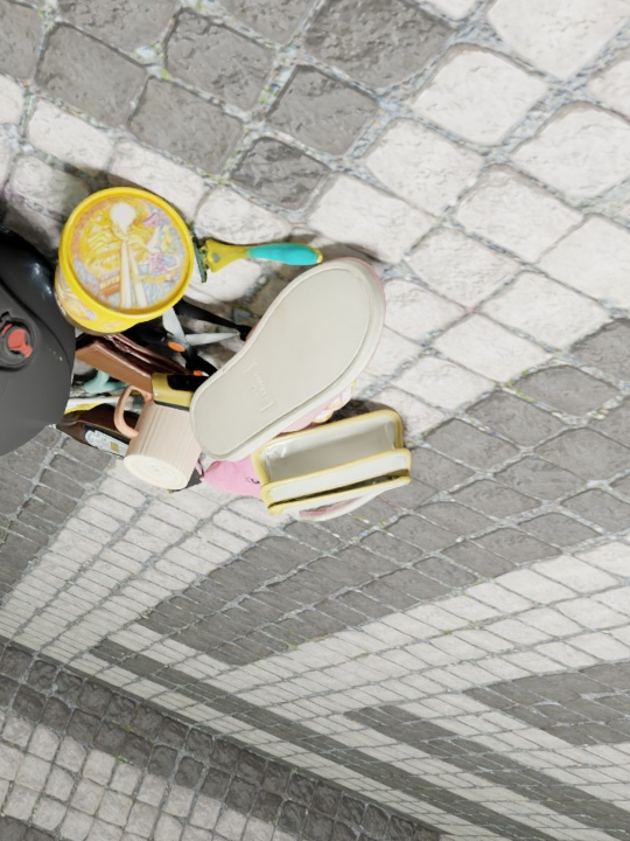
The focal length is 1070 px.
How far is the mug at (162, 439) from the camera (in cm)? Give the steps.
Edges: (127, 389), (185, 487)
True size ≈ 13.2 cm
Apparent size = √((185 - 127)² + (487 - 389)²) = 114 px
Depth = focal length × true size / apparent size = 1070 × 13.2 / 114 = 123.9 cm
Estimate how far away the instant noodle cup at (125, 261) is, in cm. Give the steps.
Edges: (125, 186), (125, 331)
True size ≈ 13.1 cm
Apparent size = 331 - 186 = 145 px
Depth = focal length × true size / apparent size = 1070 × 13.1 / 145 = 96.7 cm
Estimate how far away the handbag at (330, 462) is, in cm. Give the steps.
Edges: (260, 490), (410, 452)
True size ≈ 16.9 cm
Apparent size = √((410 - 260)² + (490 - 452)²) = 155 px
Depth = focal length × true size / apparent size = 1070 × 16.9 / 155 = 116.7 cm
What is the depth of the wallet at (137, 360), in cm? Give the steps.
Edges: (77, 342), (186, 372)
True size ≈ 12.2 cm
Apparent size = √((186 - 77)² + (372 - 342)²) = 113 px
Depth = focal length × true size / apparent size = 1070 × 12.2 / 113 = 115.5 cm
